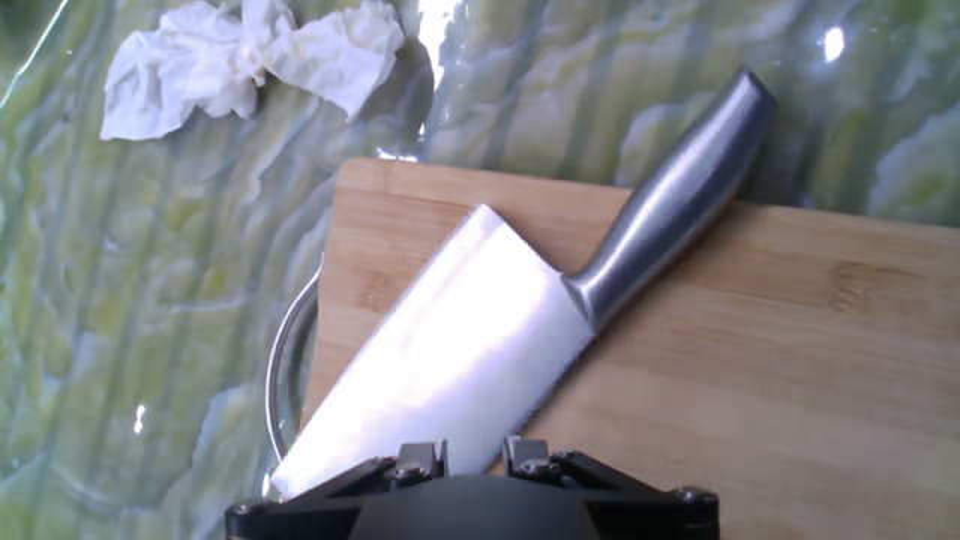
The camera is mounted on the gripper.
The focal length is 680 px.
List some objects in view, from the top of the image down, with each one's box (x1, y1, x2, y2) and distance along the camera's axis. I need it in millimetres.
1. crumpled white tissue: [267, 2, 405, 118], 360 mm
2. crumpled white tissue: [100, 2, 262, 141], 407 mm
3. silver cleaver knife: [273, 69, 776, 498], 309 mm
4. wooden cutting board: [306, 159, 960, 540], 277 mm

